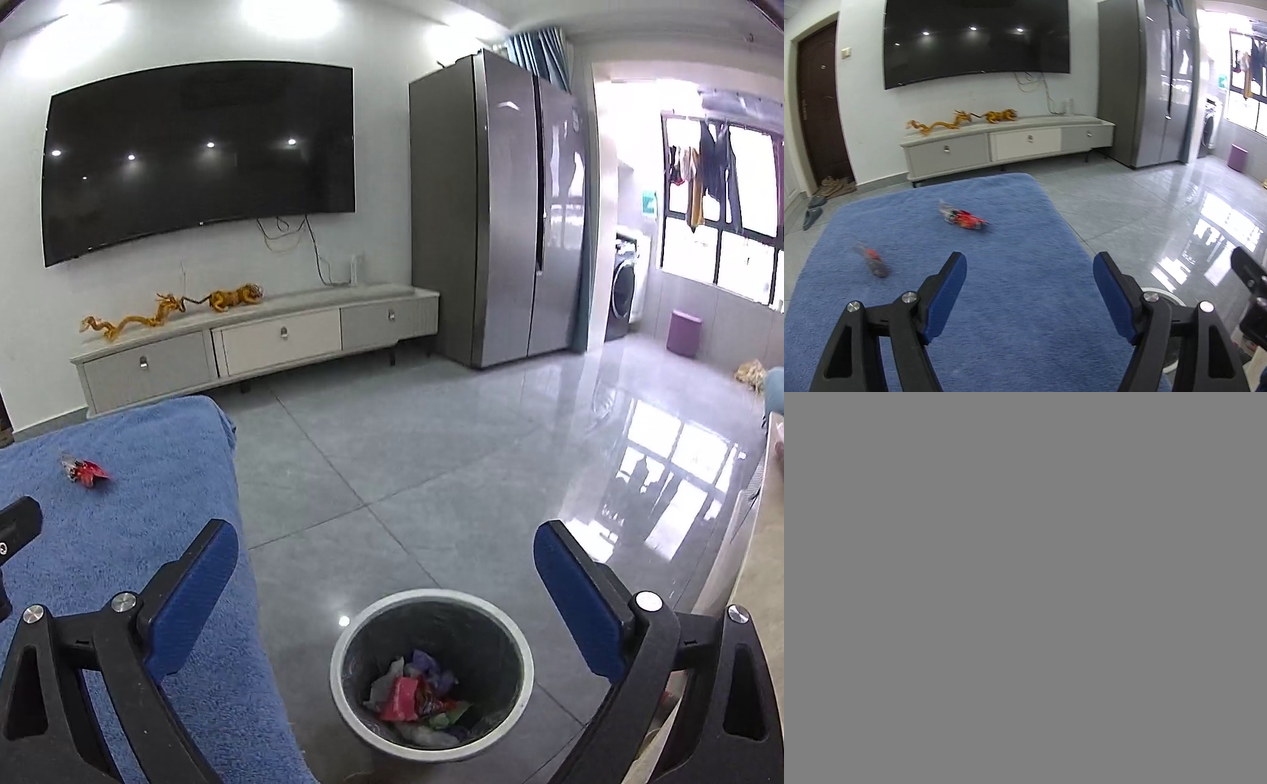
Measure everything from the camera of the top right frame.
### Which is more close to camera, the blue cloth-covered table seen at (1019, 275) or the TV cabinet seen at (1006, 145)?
The blue cloth-covered table sits closer.

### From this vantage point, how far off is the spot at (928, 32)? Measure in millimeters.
About 1084 millimeters from the camera.

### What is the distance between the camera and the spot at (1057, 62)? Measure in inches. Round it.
The depth is 62 inches.

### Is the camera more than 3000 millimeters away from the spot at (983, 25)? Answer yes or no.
No.

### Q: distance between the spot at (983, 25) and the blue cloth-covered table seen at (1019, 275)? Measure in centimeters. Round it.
They're about 173 centimeters apart.

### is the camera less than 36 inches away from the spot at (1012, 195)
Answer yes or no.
Yes.

